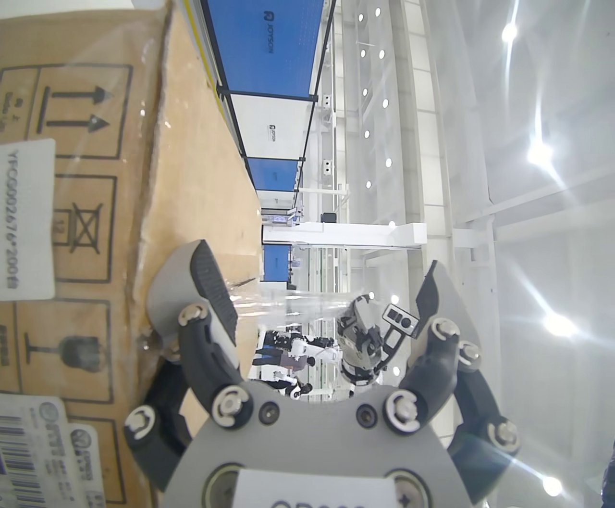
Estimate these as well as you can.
- Verify: the point at x=549, y=184 has smaller depth from the camera than the box at x=95, y=191.
1) No 2) Yes
- 1) No
- In terms of distance to the camera, which is greater: the point at x=528, y=40 or the point at x=114, y=125?
1) the point at x=114, y=125 2) the point at x=528, y=40
- 2) the point at x=528, y=40
- Quick check: how far is the point at x=114, y=125 from the box at x=95, y=191?
1) 0.01 meters 2) 0.02 meters
- 2) 0.02 meters
- checking depth order, the point at x=501, y=355 or the point at x=319, y=44 nearer the camera?
1) the point at x=501, y=355 2) the point at x=319, y=44
- 2) the point at x=319, y=44
